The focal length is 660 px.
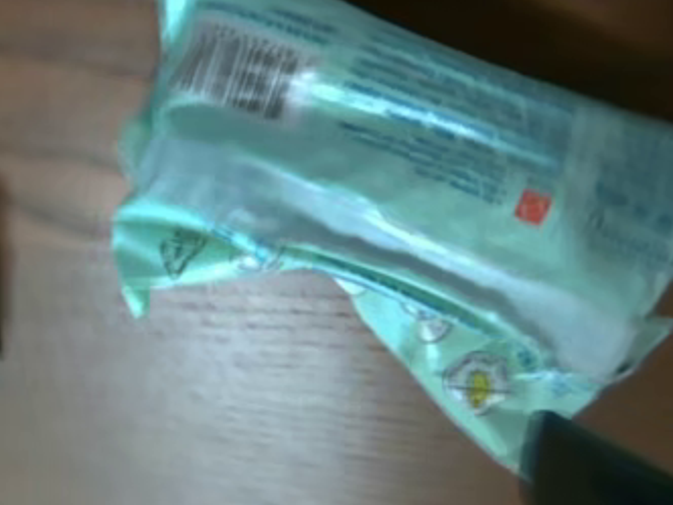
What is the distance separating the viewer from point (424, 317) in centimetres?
13.6

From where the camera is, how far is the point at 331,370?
182 millimetres

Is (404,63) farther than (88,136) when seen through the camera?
No

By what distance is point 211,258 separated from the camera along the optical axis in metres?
0.124

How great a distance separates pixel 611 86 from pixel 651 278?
0.131 feet

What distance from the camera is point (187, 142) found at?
12.1cm

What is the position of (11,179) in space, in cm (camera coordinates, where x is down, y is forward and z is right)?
(-1.9, 15.9, -8.4)

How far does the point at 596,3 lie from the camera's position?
137 mm

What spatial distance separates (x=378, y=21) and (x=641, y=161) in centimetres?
5.4

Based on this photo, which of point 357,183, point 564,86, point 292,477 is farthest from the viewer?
point 292,477

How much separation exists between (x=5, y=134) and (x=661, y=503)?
0.493ft

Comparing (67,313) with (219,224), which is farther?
(67,313)

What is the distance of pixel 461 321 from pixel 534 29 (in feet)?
0.197

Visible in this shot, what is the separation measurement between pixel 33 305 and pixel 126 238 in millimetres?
70

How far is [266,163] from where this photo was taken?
0.120m

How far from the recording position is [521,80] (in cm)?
12.8

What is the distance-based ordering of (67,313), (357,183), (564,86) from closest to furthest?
(357,183) < (564,86) < (67,313)

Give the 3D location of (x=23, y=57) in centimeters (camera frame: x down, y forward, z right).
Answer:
(-4.6, 14.4, -7.4)

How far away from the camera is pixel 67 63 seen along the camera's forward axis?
14.5cm

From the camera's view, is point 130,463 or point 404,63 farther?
point 130,463

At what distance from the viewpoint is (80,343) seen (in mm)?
183

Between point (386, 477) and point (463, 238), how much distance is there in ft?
0.334

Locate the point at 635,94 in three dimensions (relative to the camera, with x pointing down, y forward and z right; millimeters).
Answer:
(-32, 145, 59)
